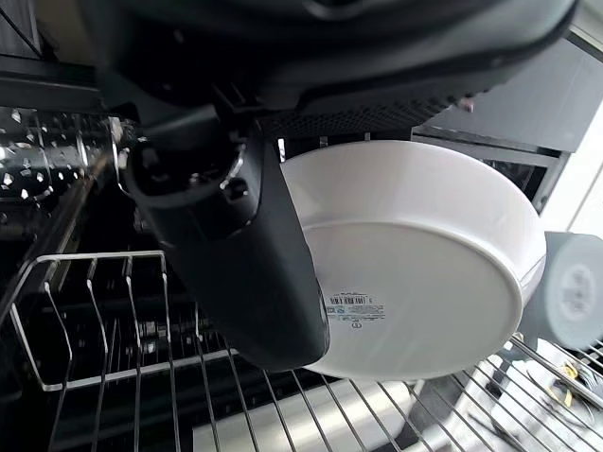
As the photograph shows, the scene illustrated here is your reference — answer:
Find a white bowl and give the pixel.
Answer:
[424, 272]

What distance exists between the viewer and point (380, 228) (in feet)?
0.340

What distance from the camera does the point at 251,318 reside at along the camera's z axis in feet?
0.232

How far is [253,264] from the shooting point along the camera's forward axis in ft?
0.203

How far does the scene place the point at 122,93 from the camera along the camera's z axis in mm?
50

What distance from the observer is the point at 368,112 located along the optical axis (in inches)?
2.44

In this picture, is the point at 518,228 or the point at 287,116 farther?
the point at 518,228

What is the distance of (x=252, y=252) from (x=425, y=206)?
71 millimetres

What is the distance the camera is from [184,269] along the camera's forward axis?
6.2 cm

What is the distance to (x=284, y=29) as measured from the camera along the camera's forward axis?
0.138ft

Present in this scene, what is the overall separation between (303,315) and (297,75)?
0.056 m

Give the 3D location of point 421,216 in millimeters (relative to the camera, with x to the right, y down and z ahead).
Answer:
(43, -3, 102)

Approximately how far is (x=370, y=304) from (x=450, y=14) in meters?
0.123

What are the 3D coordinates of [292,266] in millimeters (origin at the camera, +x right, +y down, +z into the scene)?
(-2, 10, 70)

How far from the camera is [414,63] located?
0.047 metres

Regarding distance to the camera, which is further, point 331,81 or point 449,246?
point 449,246

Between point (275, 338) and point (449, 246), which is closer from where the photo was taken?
point (275, 338)

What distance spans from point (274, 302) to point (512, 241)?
0.111 m

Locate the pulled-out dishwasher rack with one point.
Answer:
[132, 363]
